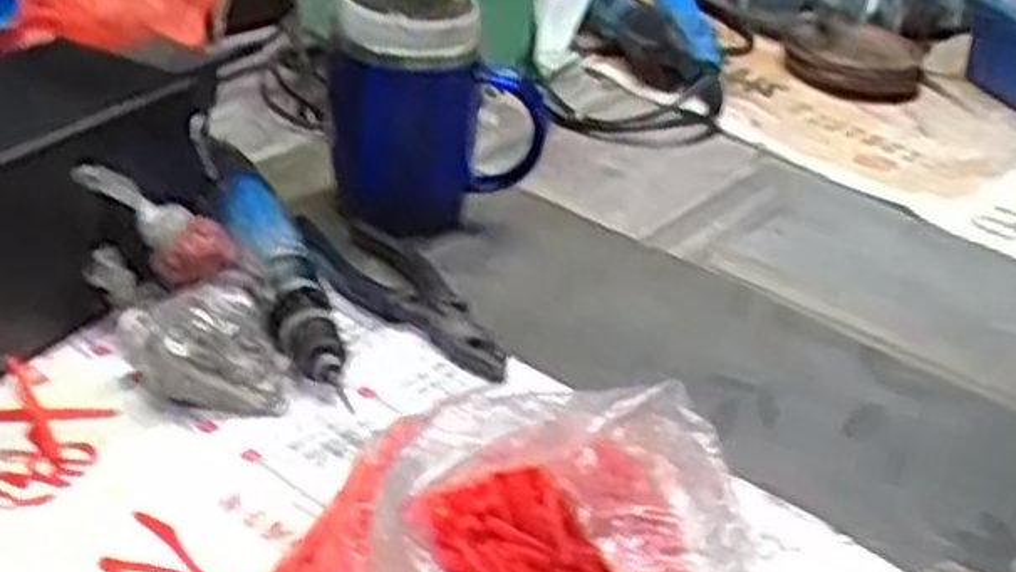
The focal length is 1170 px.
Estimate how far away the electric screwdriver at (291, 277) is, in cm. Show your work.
Edges: (240, 170), (352, 411)
Physical span across the line of sight: about 13.5 cm
Span in the image = sqrt((352 - 240)^2 + (411 - 170)^2) = 266 px
Distance = focal length * physical span / span in the image = 1170 * 13.5 / 266 = 59.4 cm
